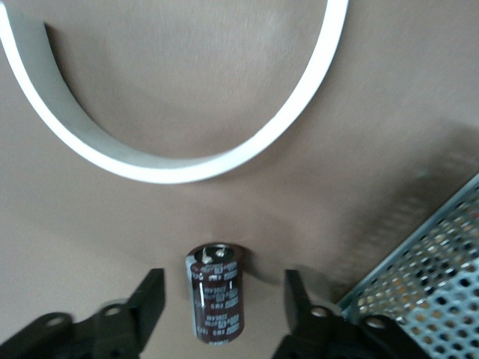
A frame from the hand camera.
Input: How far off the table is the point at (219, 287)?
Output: 0.024 m
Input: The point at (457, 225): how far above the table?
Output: 0.017 m
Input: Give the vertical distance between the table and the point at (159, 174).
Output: 0.022 m
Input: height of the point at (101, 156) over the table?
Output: 0.022 m
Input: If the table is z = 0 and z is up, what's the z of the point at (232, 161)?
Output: 0.022 m
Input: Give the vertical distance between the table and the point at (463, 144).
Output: 0.000 m
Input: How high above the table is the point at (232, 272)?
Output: 0.019 m
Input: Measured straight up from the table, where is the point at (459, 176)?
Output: 0.000 m
